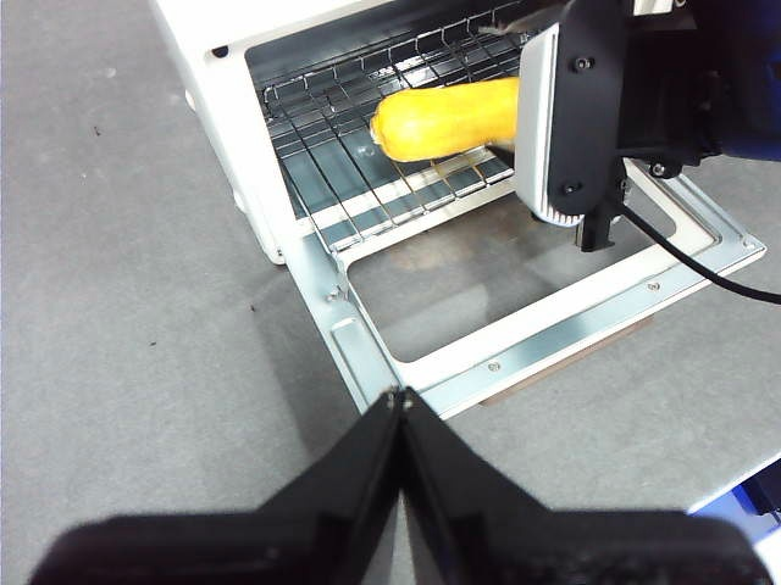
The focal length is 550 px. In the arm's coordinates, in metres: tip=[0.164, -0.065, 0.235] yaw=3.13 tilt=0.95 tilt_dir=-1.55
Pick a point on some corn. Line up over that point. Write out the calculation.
Corn: pixel (446, 118)
Where the gripper would land: (421, 572)
Offset right in the picture ≈ 0.021 m
Offset up in the picture ≈ 0.217 m
Picture right, in the arm's axes = (cos(yaw), sin(yaw)) = (cos(3.13), sin(3.13)) = (-1.000, 0.012)
Picture up, in the arm's axes = (-sin(yaw), cos(yaw)) = (-0.012, -1.000)
Move = offset right × picture right + offset up × picture up = 0.021 × (-1.000, 0.012) + 0.217 × (-0.012, -1.000) = (-0.024, -0.217) m
Target = tip + move = (0.164, -0.065) + (-0.024, -0.217) = (0.140, -0.282) m
Length of the move = √((-0.024)² + (-0.217)²) = 0.218 m
Lined up to begin with (within 0.02 m)? 0.218 ≥ 0.02, so no
